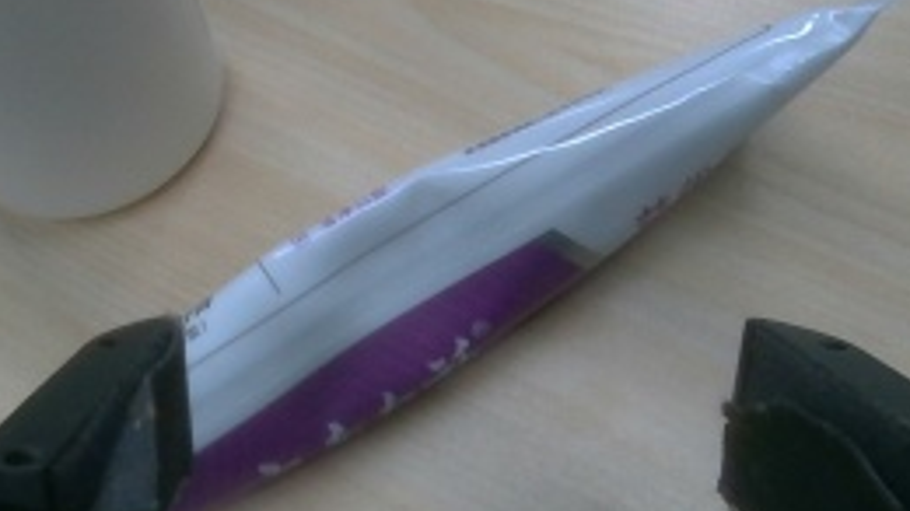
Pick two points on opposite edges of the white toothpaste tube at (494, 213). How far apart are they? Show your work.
Real span ≈ 3.4 cm
Opposite edges: (455, 151), (549, 299)
Apparent span = sqrt((549 - 455)^2 + (299 - 151)^2) = 175 px
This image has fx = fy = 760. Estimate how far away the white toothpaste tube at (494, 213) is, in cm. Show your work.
Distance = focal length * real span / apparent span = 760 * 3.4 / 175 = 14.8 cm
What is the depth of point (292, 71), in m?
0.200
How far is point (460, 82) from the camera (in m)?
0.191
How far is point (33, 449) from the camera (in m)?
0.067
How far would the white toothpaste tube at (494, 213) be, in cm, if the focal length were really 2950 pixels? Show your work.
Distance = focal length * real span / apparent span = 2950 * 3.4 / 175 = 57.3 cm
